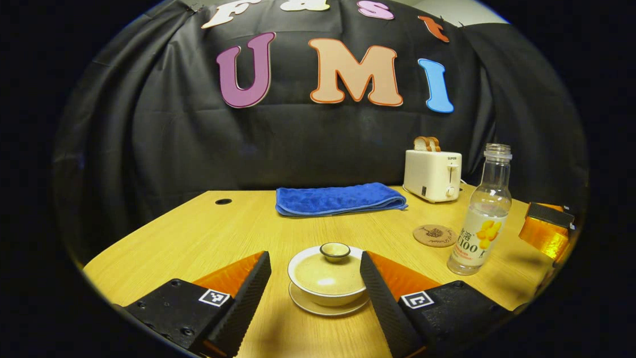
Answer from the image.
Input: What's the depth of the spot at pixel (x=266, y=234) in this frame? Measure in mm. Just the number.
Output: 332
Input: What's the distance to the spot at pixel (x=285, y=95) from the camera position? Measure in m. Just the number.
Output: 0.55
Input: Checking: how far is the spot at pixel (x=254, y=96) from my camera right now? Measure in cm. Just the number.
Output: 53
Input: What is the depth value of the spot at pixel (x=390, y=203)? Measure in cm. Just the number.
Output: 45
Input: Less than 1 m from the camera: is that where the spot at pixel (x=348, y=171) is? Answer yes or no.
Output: yes
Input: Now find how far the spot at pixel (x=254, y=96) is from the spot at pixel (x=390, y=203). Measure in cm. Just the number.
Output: 57
